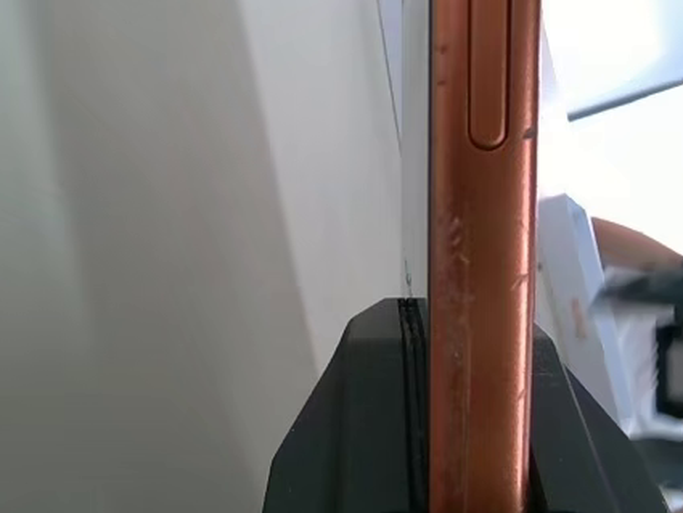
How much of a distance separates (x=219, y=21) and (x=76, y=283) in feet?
0.28

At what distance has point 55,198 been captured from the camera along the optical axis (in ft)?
0.34

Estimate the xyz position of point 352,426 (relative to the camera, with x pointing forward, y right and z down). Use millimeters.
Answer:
(66, 1, 18)

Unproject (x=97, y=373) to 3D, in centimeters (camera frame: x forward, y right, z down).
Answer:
(10.1, -3.8, 1.8)

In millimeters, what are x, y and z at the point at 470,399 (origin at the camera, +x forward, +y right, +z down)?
(58, 12, 13)

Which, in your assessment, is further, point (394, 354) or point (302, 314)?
point (302, 314)

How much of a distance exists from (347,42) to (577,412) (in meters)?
0.19

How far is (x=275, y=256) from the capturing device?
15.5 centimetres

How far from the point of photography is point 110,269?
10.8 cm

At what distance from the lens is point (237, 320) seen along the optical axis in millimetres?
135

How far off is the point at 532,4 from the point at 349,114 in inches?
6.23

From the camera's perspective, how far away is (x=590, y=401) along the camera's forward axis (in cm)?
7.1

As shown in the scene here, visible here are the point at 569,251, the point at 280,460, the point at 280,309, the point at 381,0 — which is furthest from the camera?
the point at 569,251

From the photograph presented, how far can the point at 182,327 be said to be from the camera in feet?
0.39

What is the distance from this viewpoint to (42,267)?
9.7 centimetres

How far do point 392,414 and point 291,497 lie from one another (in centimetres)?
1.4

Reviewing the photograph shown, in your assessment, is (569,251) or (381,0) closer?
(381,0)

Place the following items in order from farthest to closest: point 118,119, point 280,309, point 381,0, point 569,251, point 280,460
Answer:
point 569,251
point 381,0
point 280,309
point 118,119
point 280,460

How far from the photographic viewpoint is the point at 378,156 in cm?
22.9

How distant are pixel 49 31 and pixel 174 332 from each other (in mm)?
57

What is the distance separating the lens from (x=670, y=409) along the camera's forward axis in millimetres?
219

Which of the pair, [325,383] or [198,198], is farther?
[198,198]
